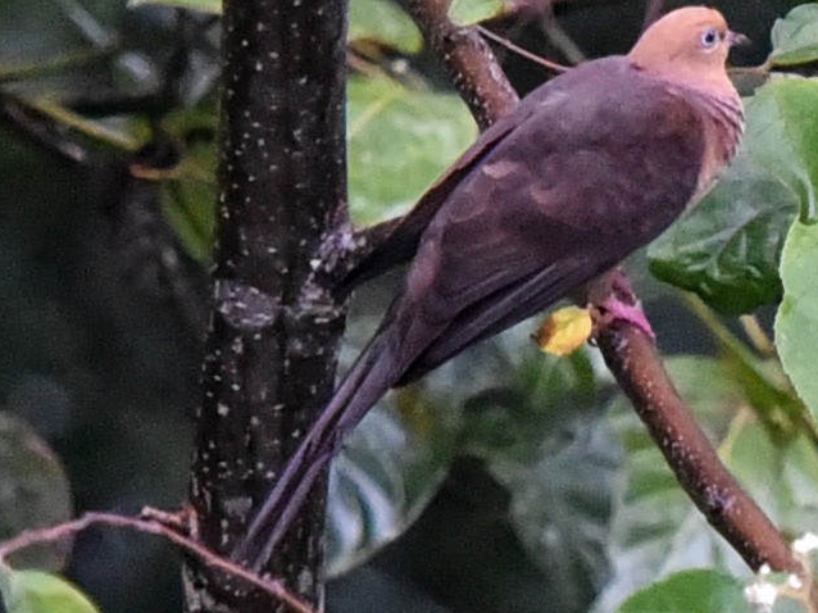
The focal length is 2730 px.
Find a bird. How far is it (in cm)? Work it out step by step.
Position in the image: (534, 222)
Edge pixels: (237, 548), (732, 32)
Apparent size = √((732 - 237)² + (548 - 32)²) = 715 px
True size ≈ 36.8 cm
Distance from the camera = focal length × true size / apparent size = 2730 × 36.8 / 715 = 140.5 cm
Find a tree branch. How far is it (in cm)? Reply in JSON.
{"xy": [503, 98], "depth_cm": 135.4}
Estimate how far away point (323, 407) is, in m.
1.28
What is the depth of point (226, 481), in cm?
127.4
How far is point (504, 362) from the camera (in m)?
1.76
